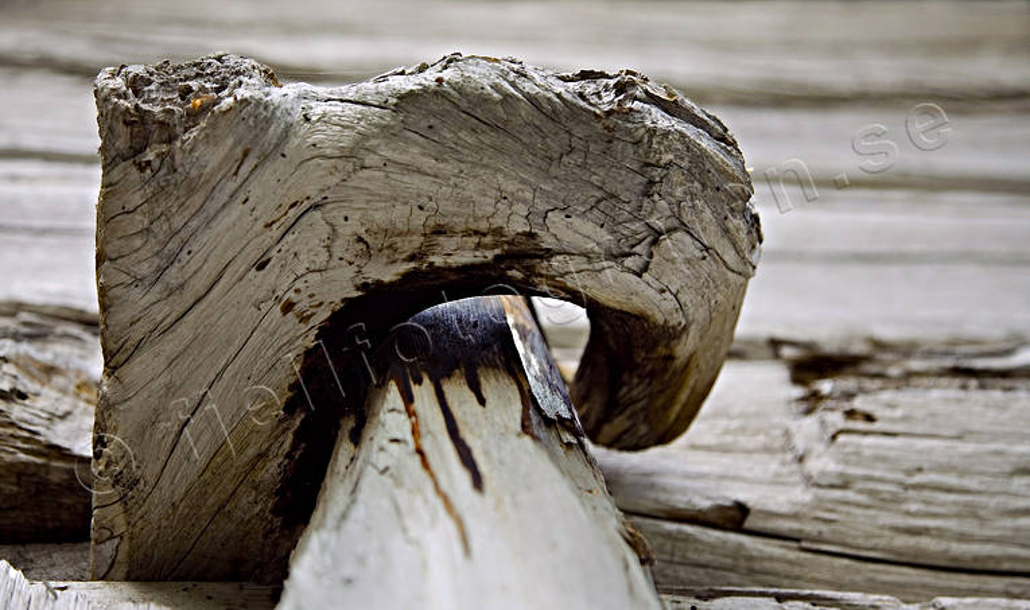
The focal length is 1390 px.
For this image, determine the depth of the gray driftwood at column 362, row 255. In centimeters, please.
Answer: ~58 centimeters
